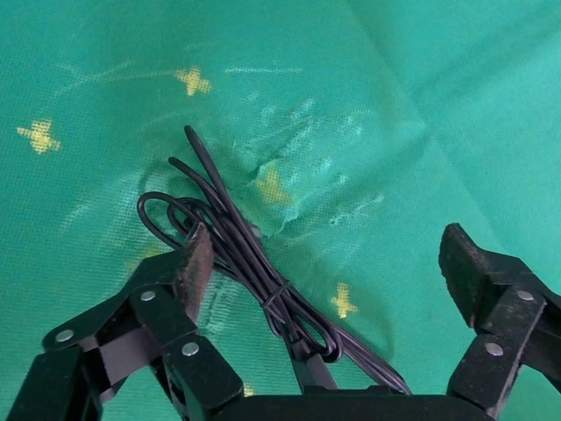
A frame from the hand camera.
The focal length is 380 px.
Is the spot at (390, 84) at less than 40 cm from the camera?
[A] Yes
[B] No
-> A
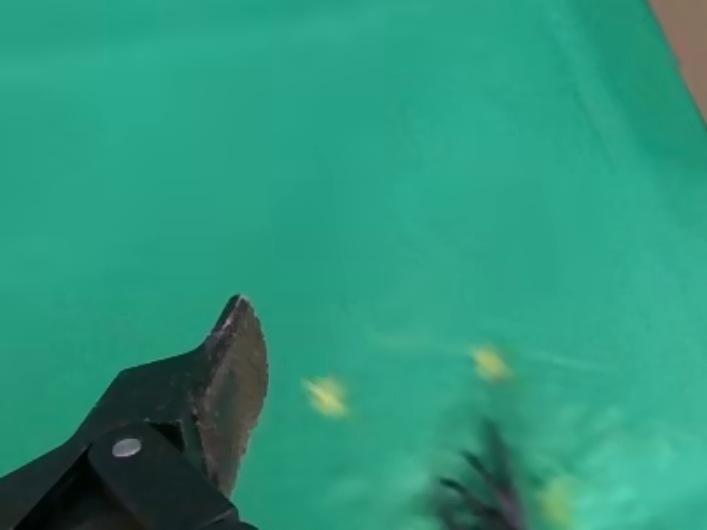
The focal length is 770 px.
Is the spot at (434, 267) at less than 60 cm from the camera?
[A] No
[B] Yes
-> B
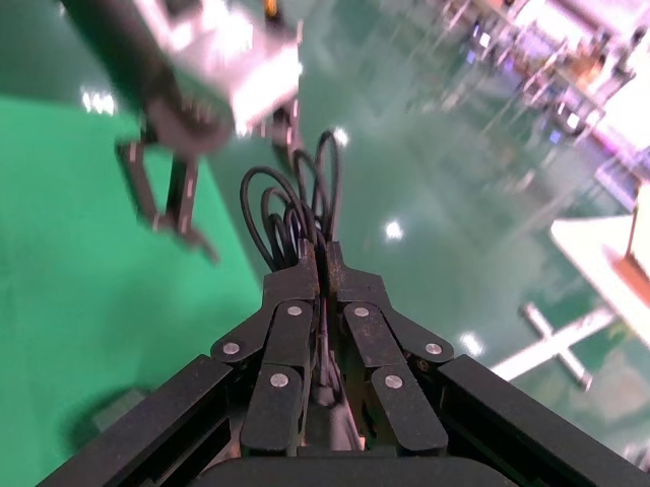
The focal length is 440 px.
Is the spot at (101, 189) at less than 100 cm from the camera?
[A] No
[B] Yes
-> B
